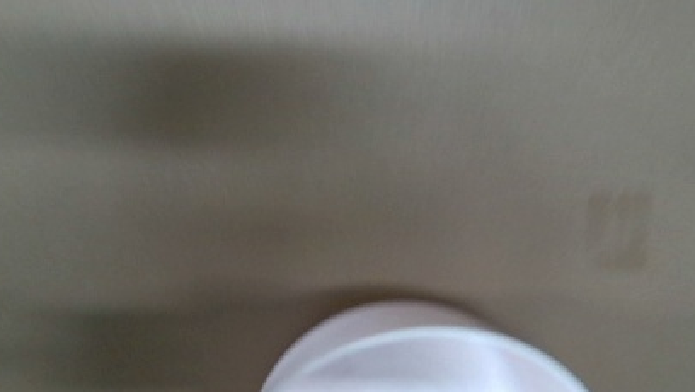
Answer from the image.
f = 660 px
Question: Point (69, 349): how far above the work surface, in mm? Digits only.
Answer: 0

